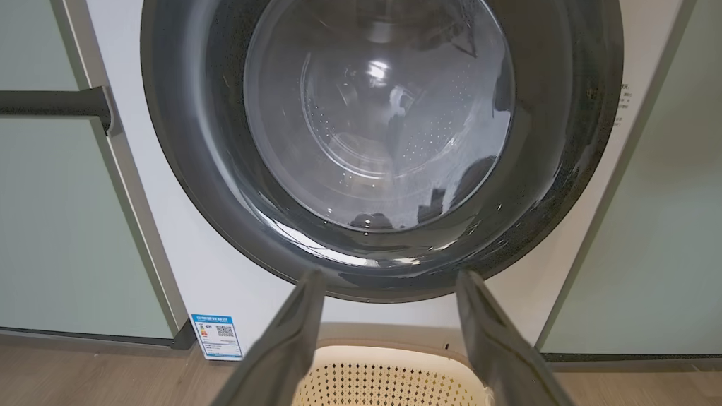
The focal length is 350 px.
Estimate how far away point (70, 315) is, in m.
0.579
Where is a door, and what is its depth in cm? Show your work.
Pixel: (189, 162)
Endpoints: (160, 144), (605, 144)
Size in the image = 605 - 160 = 445 px
Actual size ≈ 47.2 cm
Depth = focal length · actual size / size in the image = 350 · 47.2 / 445 = 37.1 cm
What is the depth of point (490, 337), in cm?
7.6
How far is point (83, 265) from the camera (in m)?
0.515
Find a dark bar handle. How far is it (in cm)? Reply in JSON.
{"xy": [20, 103], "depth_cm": 37.8}
